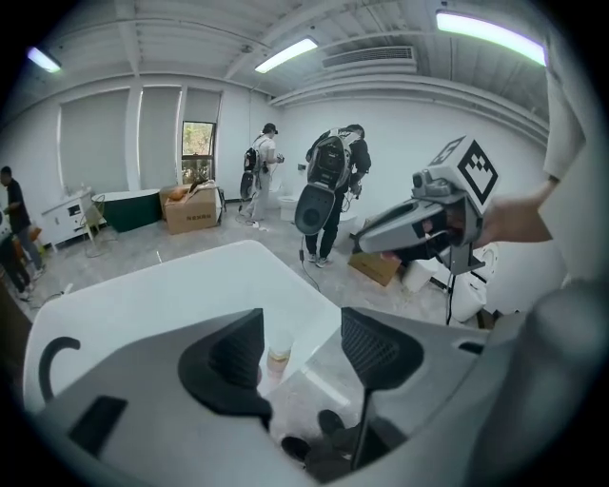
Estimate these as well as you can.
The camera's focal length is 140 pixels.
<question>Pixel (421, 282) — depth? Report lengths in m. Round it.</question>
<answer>Approx. 1.5 m.</answer>
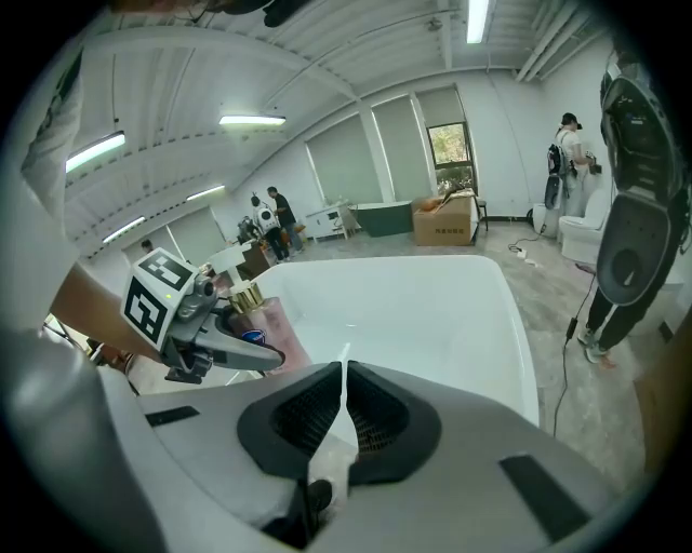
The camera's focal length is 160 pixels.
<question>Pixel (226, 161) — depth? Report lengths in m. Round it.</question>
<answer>Approx. 3.1 m.</answer>
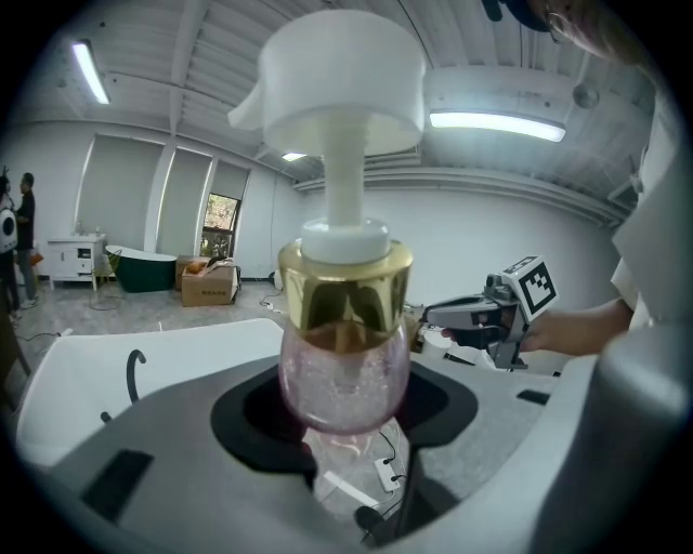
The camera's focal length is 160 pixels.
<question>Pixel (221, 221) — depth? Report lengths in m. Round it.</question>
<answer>Approx. 3.2 m.</answer>
